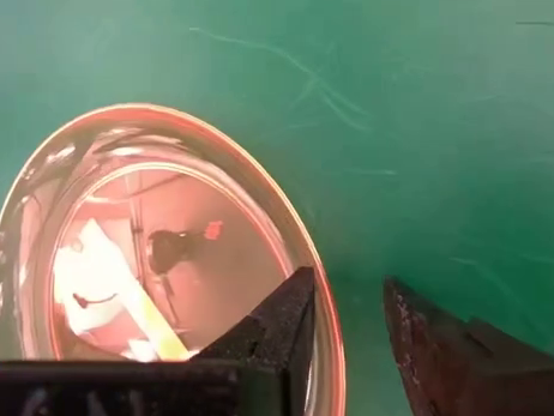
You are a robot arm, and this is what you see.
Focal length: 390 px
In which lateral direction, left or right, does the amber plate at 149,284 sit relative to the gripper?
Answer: left
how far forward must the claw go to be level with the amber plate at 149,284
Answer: 18 mm
